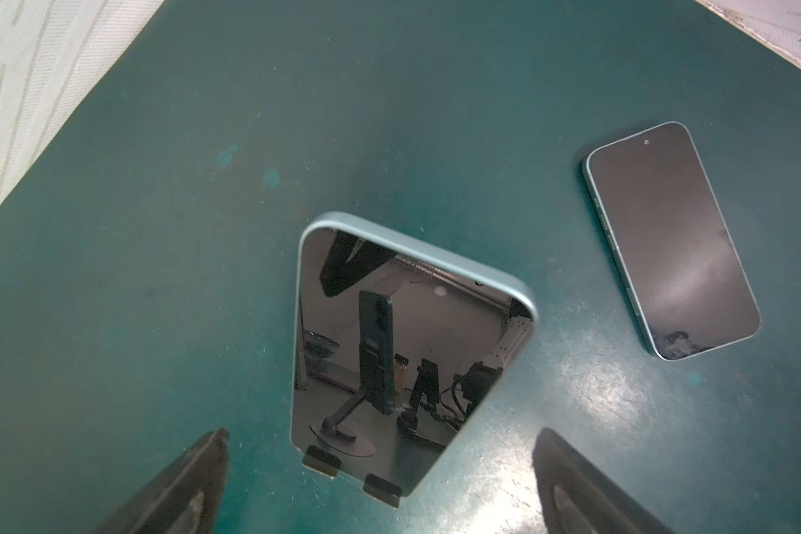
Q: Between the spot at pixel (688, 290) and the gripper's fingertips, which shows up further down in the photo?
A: the gripper's fingertips
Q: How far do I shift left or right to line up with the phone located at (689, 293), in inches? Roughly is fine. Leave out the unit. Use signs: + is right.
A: +8
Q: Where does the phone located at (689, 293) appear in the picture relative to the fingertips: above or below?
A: above
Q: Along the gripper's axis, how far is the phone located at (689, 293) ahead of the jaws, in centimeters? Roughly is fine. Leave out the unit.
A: 13
